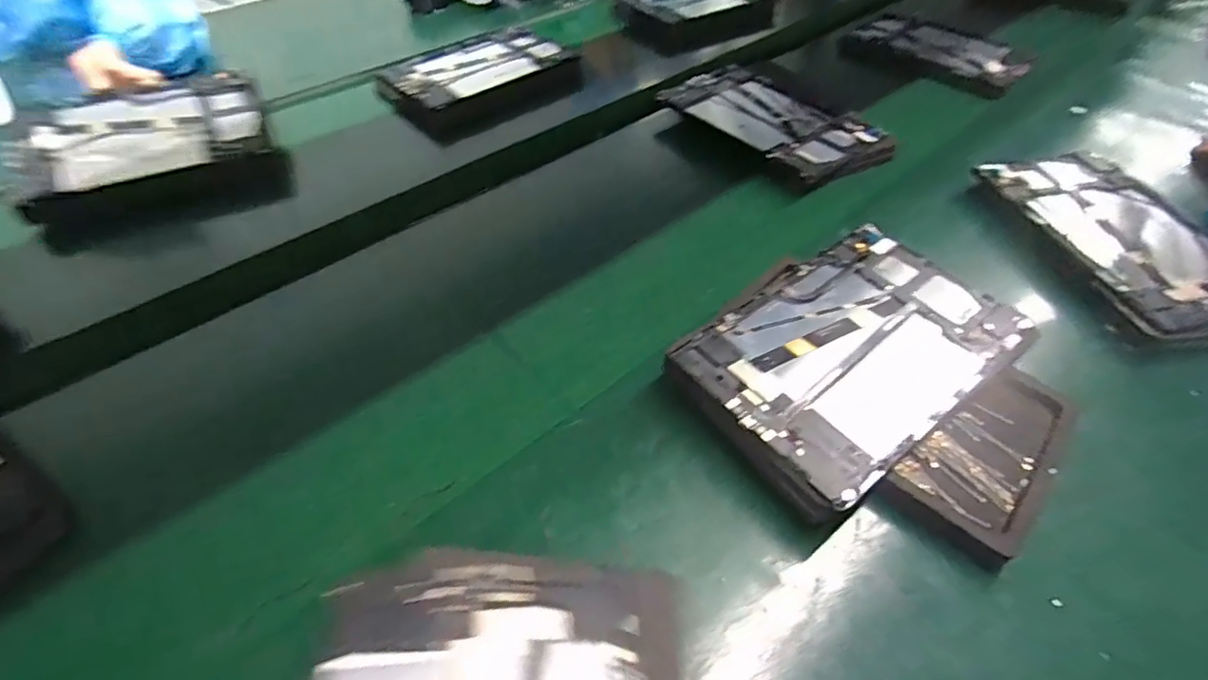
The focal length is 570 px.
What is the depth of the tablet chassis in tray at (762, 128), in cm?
70.6
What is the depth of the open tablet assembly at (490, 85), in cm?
79.5
